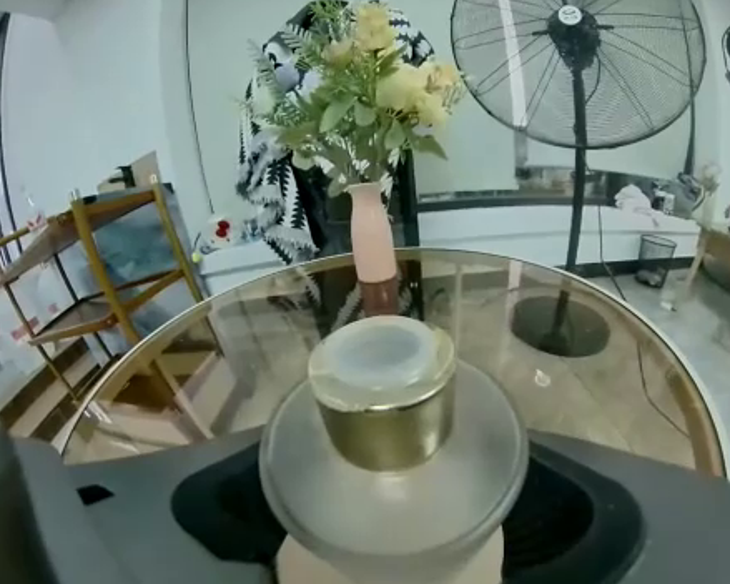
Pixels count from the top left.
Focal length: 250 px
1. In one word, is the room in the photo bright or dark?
Bright
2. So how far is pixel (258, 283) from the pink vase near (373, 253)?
226 mm
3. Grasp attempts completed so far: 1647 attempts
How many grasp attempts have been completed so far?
1647 attempts
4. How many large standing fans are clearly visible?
One fan
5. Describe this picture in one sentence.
A gripper holds a frosted, rounded object with a gold band in front of a round glass table, with a vase of flowers, a large black fan and a wooden shelf beyond it.
